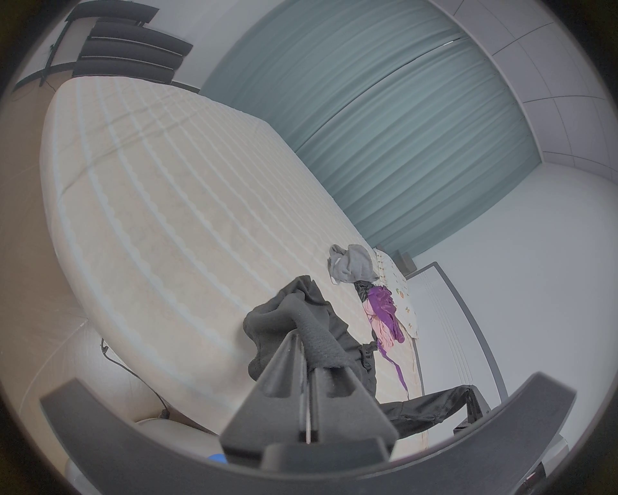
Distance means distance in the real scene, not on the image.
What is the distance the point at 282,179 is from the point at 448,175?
162.0 cm

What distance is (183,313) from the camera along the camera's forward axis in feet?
0.65

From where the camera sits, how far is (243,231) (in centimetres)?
38.3

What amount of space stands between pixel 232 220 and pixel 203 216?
0.235ft

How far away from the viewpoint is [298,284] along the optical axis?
0.36 metres

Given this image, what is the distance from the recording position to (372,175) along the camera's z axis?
1472 mm

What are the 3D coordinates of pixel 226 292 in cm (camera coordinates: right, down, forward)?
(-14.5, 8.0, 27.0)

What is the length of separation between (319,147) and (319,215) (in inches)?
39.66

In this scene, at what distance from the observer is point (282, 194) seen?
2.116ft

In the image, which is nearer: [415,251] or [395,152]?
[395,152]

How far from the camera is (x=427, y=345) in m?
0.83

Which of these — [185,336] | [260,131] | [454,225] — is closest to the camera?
[185,336]

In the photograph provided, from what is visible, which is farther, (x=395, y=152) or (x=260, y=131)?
(x=395, y=152)

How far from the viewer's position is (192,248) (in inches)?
10.25

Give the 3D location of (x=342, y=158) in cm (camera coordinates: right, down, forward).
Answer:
(32.7, -85.0, 147.0)

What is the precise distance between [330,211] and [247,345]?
0.93 m

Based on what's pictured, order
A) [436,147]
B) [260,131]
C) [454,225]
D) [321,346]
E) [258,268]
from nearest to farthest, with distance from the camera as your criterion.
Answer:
1. [321,346]
2. [258,268]
3. [260,131]
4. [436,147]
5. [454,225]

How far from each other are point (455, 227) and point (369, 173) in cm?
113.7

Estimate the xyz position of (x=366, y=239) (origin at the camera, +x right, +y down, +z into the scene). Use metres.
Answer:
(0.641, -0.080, 1.798)

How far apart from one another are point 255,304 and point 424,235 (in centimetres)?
190.6

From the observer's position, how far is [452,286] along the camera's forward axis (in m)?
1.03

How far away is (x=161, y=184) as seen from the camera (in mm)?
256

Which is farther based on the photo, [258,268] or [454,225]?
[454,225]
